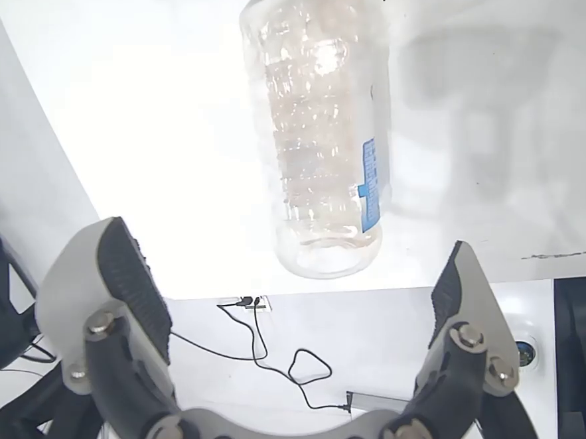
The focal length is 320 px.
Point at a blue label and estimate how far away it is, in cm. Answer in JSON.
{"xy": [367, 189], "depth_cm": 16.7}
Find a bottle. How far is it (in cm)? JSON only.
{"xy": [305, 27], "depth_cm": 14.7}
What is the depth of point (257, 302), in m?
1.129
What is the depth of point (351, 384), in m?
1.157
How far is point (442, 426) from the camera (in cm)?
6.6
